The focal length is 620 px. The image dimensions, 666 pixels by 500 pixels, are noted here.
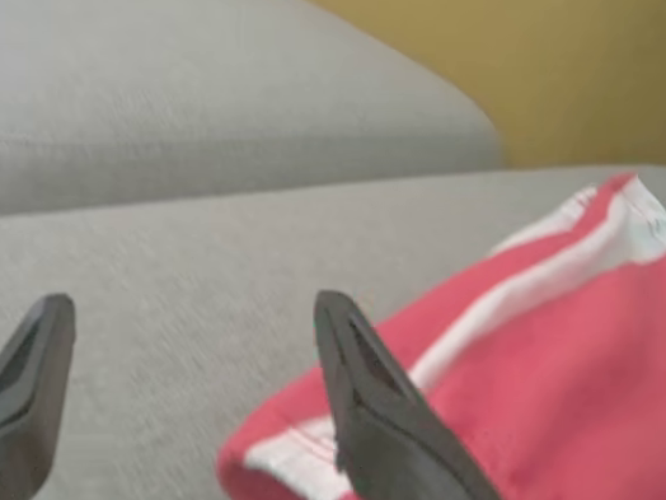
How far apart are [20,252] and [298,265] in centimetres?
11.1

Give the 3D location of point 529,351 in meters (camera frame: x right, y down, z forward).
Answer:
(0.057, 0.030, 0.201)

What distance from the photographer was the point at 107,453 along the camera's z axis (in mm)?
151

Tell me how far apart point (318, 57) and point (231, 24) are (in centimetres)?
9.1

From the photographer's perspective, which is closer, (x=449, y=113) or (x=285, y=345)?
(x=285, y=345)

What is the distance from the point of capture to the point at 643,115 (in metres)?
0.70

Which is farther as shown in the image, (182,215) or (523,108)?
(523,108)

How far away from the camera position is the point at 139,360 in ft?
0.60

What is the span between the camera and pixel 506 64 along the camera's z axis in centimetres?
72.6

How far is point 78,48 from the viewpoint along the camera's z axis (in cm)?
46.7

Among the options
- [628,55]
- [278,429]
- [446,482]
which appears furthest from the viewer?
[628,55]

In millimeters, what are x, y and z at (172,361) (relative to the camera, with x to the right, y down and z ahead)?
(-49, 35, 187)

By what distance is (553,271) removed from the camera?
0.24 metres

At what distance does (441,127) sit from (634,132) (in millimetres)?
226

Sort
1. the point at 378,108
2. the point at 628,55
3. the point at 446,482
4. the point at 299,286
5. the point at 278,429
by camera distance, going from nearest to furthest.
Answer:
the point at 446,482
the point at 278,429
the point at 299,286
the point at 378,108
the point at 628,55

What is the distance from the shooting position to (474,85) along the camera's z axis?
756 millimetres

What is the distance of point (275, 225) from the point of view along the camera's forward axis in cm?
29.1

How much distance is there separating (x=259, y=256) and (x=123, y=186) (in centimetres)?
19.8

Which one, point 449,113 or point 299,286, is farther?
point 449,113

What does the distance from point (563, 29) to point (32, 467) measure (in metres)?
0.71

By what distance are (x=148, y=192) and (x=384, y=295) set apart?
235 millimetres

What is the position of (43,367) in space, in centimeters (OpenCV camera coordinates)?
(-4.0, 1.6, 8.0)

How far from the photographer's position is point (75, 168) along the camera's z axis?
0.39 m
